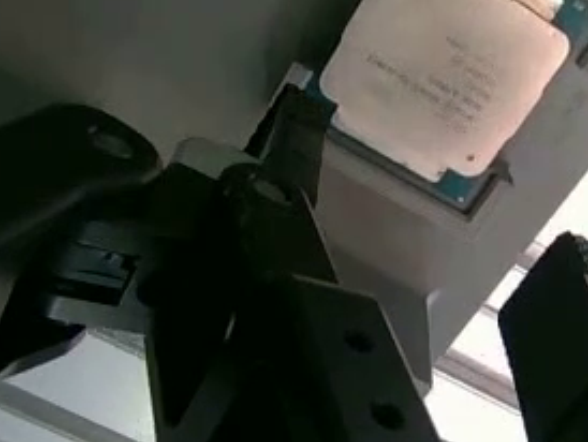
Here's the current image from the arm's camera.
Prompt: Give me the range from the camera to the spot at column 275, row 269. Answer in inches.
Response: 3.9

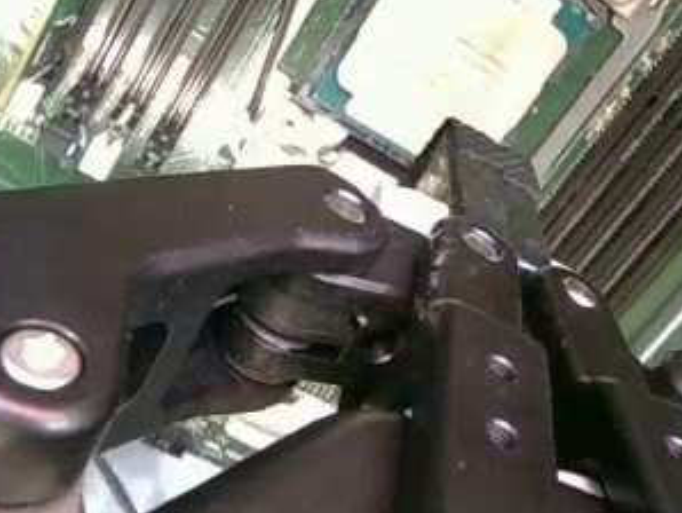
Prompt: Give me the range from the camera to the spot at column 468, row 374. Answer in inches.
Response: 3.6

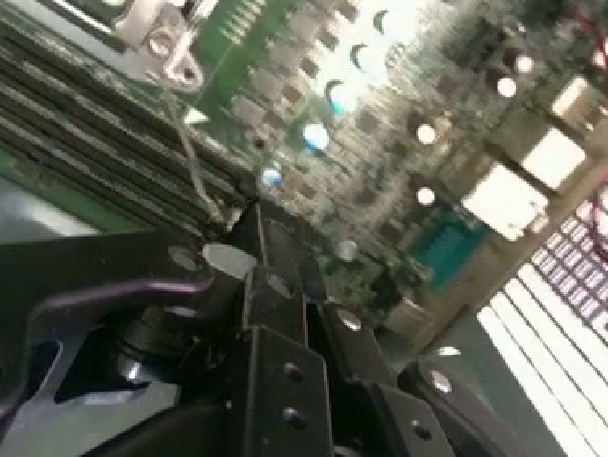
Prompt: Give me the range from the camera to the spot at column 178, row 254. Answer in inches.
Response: 4.5

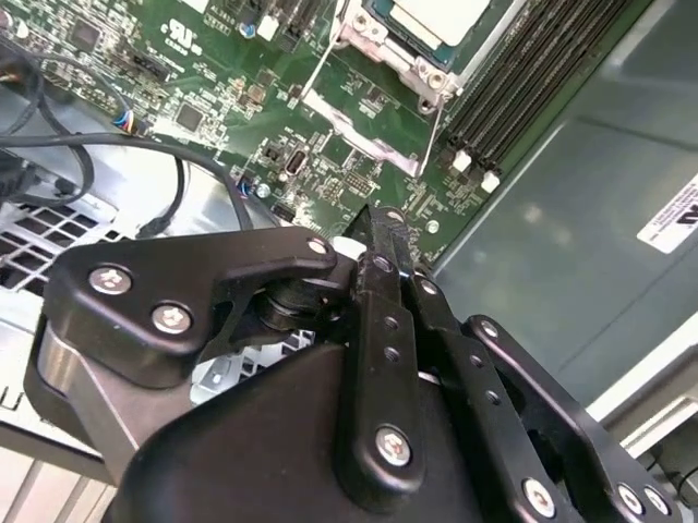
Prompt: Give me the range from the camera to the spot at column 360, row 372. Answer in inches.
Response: 3.0

